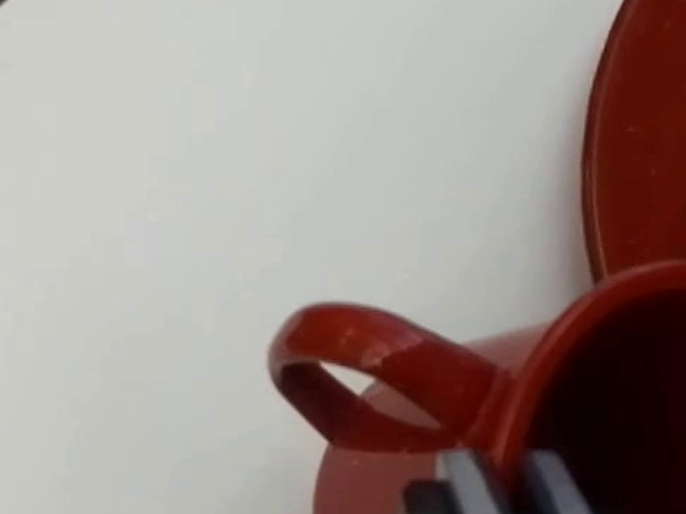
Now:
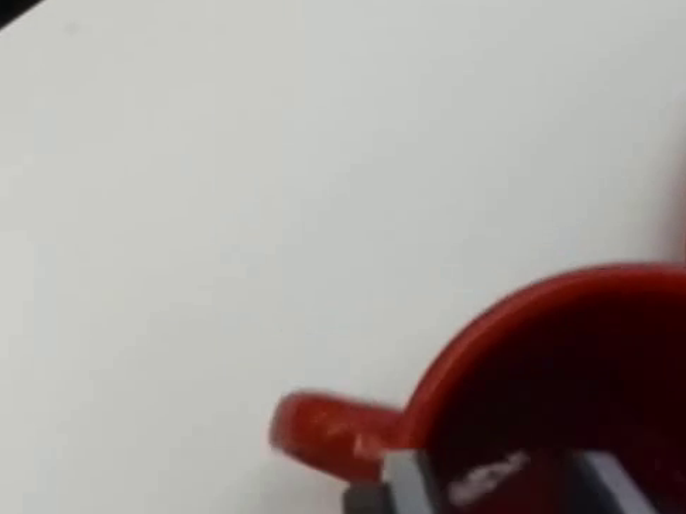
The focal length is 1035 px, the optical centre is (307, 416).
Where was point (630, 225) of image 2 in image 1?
[530, 203]
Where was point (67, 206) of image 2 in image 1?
[4, 235]
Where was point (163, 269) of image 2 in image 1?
[101, 283]
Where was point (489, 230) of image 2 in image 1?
[401, 212]
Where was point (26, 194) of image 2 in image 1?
out of view
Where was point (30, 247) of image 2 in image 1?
out of view
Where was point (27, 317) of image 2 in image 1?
out of view
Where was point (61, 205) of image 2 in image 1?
out of view
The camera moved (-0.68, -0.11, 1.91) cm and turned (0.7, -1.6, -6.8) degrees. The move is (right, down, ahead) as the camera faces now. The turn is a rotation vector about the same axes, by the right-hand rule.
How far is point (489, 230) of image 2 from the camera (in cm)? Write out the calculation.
In image 1: (401, 212)
Lens distortion: small
Without the rotation = (401, 212) rotated by (-0.7, 1.6, 6.8) degrees = (453, 239)
Shift in x = 453 - 489 = -36 px
Pixels from centre = 453 - 307 = 146 px
Depth = (focal length * move right - pixels from centre * move ahead) / shift = (1035 * (-0.68) - 146 * 1.91) / (-36) = (-703.8 - 278.86) / (-36) = -982.66 / (-36) = 27.3 cm
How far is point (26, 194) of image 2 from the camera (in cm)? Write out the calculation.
In image 1: out of view, so can't triangulate
Depth by eye ~ 27.6 cm
